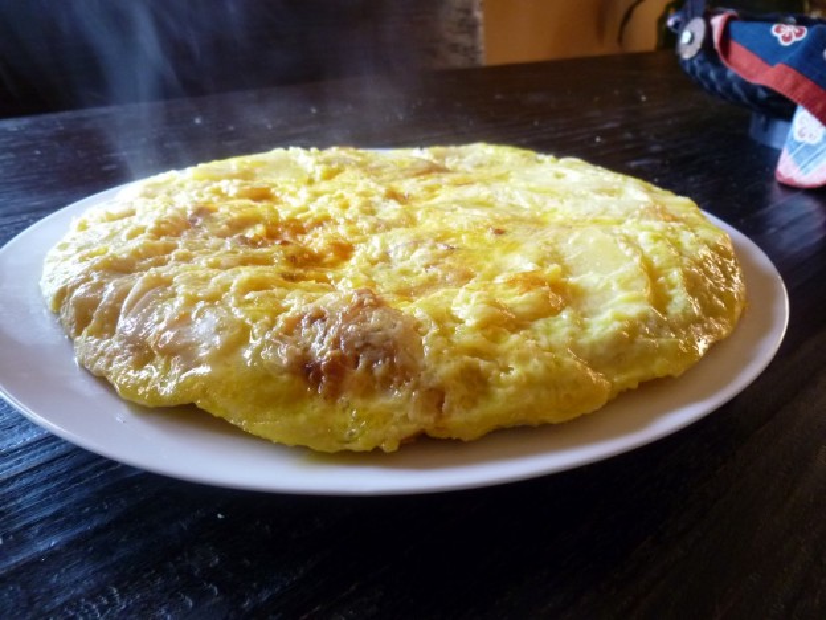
[INFO] the golden omelette @ 391,293 camera range: 36 centimeters.
[INFO] farther from lens, the surface at 546,417 or the surface at 301,232: The surface at 301,232.
[INFO] the surface at 459,327 distance from viewpoint: 33 centimeters.
[INFO] Euclidean distance the golden omelette @ 391,293 to the surface at 225,245: 7 centimeters.
[INFO] distance from camera to the surface at 225,245: 38 centimeters.
[INFO] the surface at 546,417 ↔ the surface at 301,232 distance: 13 centimeters.
